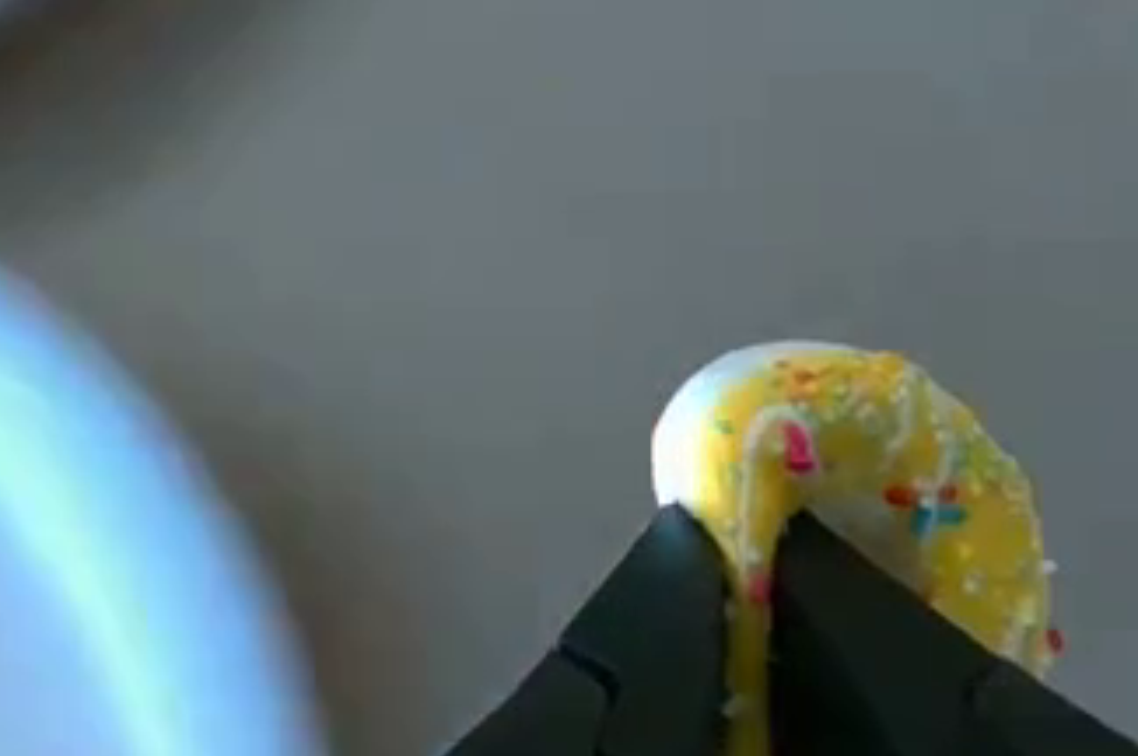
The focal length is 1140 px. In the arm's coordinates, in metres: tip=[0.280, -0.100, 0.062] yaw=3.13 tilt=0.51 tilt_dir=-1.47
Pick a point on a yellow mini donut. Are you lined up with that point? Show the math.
Yellow mini donut: pixel (817, 428)
Where the gripper would land: (756, 564)
Gap right in the image ≈ 0.005 m
Gap up in the image ≈ 0.013 m
Image right, in the arm's axes = (cos(yaw), sin(yaw)) = (cos(3.13), sin(3.13)) = (-1.000, 0.012)
Image up, in the arm's axes = (-sin(yaw), cos(yaw)) = (-0.012, -1.000)
Move = gap right × image right + gap up × image up = 0.005 × (-1.000, 0.012) + 0.013 × (-0.012, -1.000) = (-0.005, -0.013) m
Target = tip + move = (0.280, -0.100) + (-0.005, -0.013) = (0.275, -0.113) m
Length of the move = √((-0.005)² + (-0.013)²) = 0.014 m
Lined up (within 0.02 m)? 0.014 < 0.02, so yes
